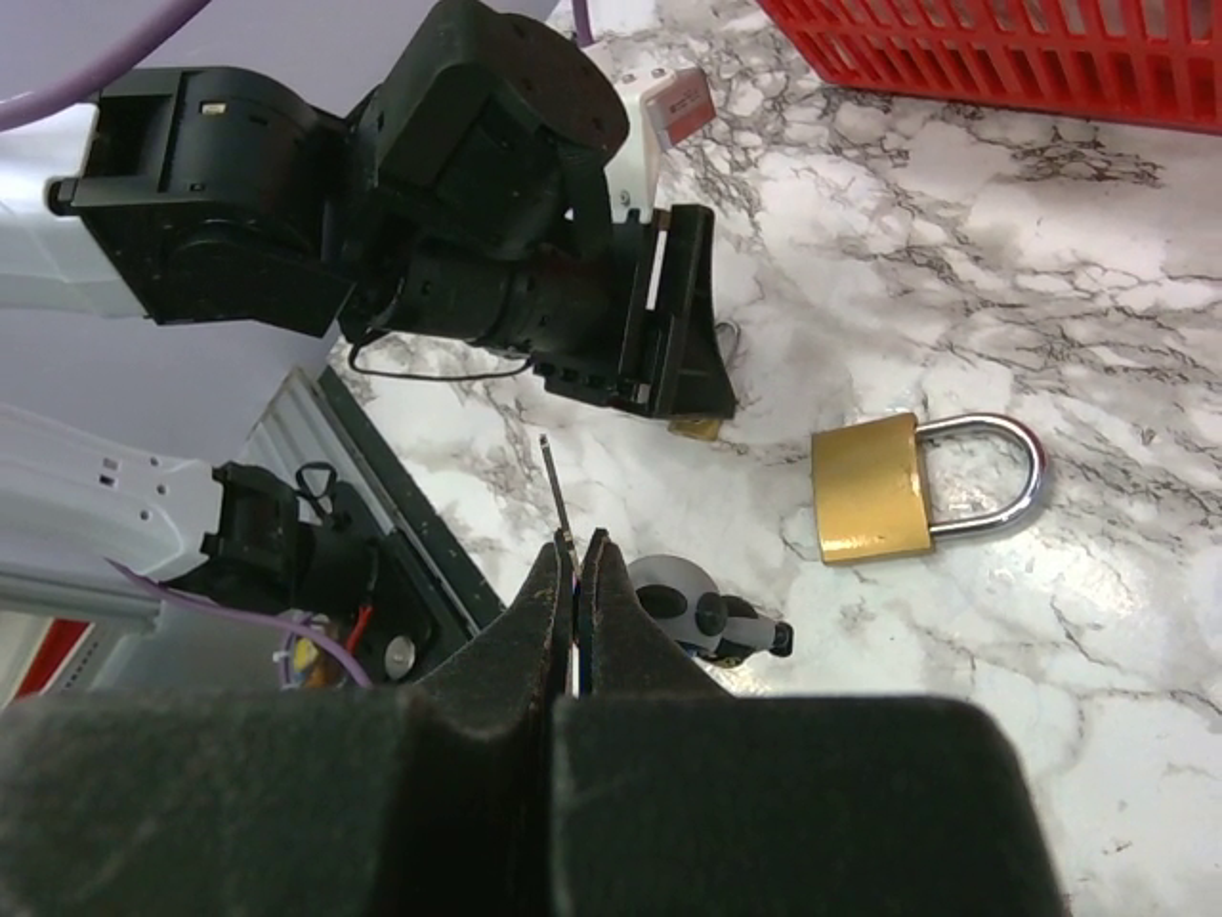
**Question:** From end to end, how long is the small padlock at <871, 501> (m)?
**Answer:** About 0.097 metres.

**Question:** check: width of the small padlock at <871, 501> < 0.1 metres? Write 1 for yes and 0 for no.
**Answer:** 1

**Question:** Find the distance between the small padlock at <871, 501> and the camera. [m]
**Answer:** About 0.343 metres.

